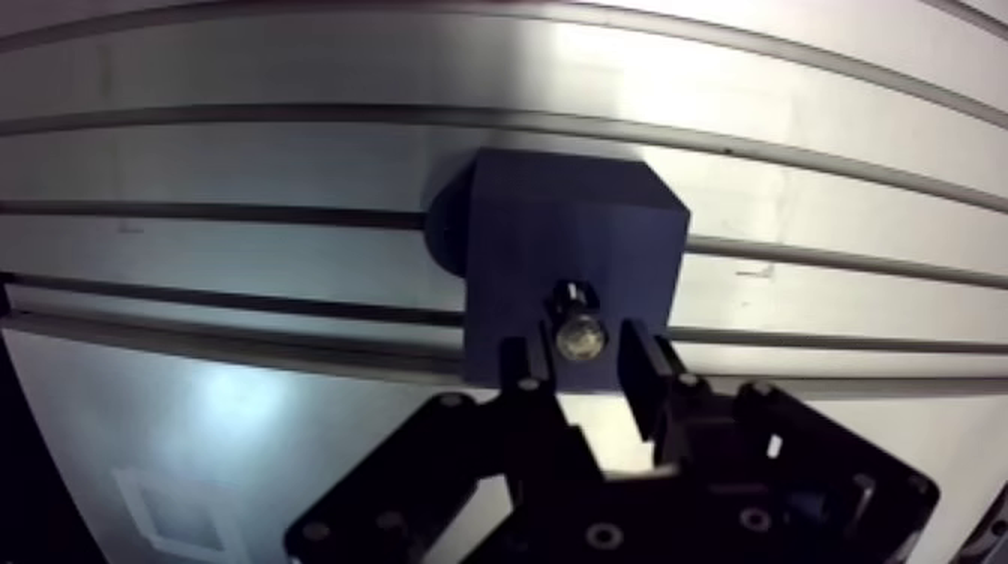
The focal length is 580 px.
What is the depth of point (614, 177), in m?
0.22
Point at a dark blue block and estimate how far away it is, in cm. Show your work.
Location: (579, 218)
Opposite edges: (467, 266), (676, 278)
Apparent span = sqrt((676 - 467)^2 + (278 - 266)^2) = 209 px
Physical span: about 7.4 cm
Distance from the camera = focal length * physical span / apparent span = 580 * 7.4 / 209 = 20.5 cm
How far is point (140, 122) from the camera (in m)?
0.25
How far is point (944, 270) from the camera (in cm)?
26.3
